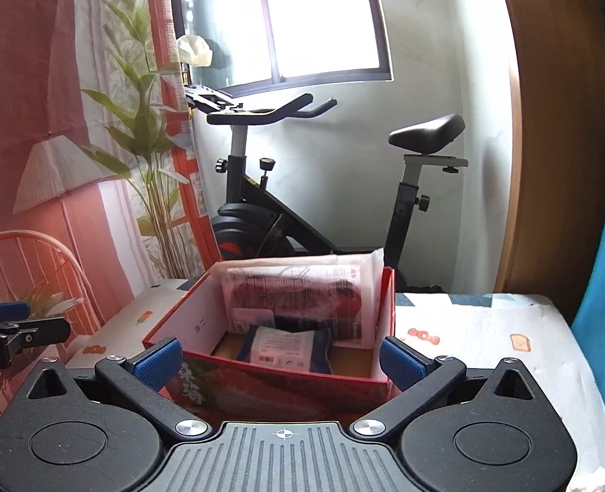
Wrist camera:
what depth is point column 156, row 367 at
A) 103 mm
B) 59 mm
A

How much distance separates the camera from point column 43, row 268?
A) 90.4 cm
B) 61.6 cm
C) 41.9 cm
C

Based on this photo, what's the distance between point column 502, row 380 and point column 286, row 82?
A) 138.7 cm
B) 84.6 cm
A

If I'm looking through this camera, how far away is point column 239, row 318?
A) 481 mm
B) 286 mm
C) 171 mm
A

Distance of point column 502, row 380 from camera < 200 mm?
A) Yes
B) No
A

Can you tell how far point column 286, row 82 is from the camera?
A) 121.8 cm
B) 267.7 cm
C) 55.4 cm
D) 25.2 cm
A

